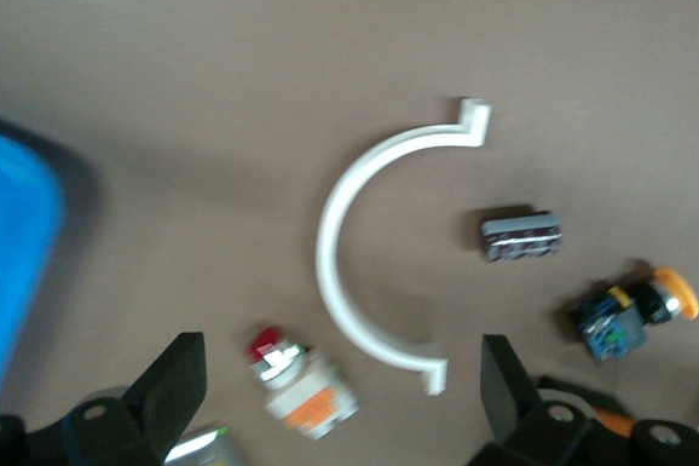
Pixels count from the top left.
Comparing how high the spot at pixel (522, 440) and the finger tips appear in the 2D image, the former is lower.
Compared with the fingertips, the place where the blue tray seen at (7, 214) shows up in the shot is higher.
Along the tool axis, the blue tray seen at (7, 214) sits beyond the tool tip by 12 centimeters.
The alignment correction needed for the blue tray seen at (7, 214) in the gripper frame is 21 centimeters left and 3 centimeters up.
